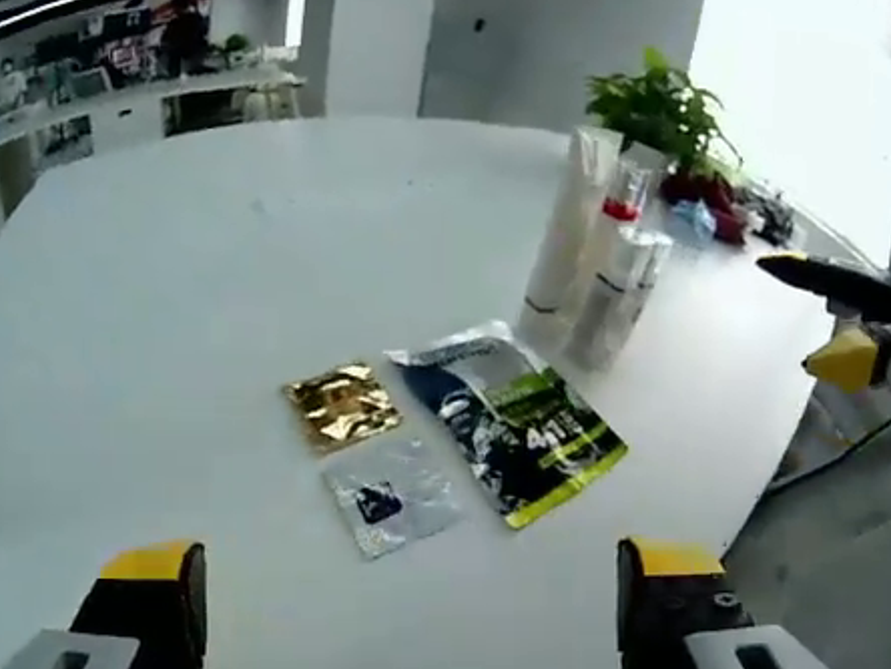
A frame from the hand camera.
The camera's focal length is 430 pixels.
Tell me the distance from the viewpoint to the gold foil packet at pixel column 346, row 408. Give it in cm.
~28.4 cm
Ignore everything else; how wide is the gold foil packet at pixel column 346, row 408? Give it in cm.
~6.1 cm
